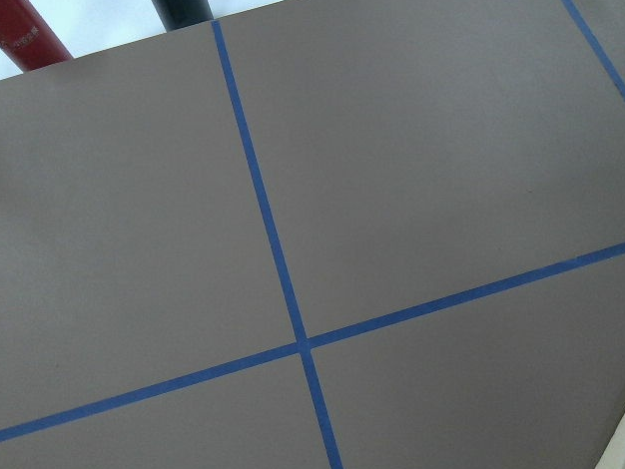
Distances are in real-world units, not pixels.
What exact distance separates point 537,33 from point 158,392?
555 mm

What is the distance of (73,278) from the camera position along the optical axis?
46.5cm

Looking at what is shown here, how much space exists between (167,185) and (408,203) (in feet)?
0.832

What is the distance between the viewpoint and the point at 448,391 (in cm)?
40.9

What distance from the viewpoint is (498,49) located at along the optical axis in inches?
20.61

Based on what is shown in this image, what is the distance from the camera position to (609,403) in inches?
15.66

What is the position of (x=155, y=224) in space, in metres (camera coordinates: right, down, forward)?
(-0.162, -0.011, 0.479)

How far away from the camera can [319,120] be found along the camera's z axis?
50.8 cm

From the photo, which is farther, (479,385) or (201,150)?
(201,150)

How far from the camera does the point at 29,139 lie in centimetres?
52.2

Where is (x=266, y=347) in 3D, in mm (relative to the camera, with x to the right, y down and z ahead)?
(-43, 105, 432)

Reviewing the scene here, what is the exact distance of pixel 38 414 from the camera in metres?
0.424

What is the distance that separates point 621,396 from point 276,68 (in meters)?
0.472

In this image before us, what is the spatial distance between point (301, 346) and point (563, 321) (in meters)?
0.241

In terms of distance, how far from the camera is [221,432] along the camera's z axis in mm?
410

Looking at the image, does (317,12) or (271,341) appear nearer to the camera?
(271,341)

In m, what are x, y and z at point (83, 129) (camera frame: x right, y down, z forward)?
(-0.258, -0.119, 0.522)

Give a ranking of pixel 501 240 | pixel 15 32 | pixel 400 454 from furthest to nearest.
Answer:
pixel 15 32
pixel 501 240
pixel 400 454

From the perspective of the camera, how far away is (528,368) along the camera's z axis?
41.1 centimetres

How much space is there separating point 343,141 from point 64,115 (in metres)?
0.321

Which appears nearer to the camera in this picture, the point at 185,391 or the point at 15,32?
the point at 185,391

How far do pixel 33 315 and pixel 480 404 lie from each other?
1.410ft

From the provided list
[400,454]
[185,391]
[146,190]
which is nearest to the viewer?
[400,454]
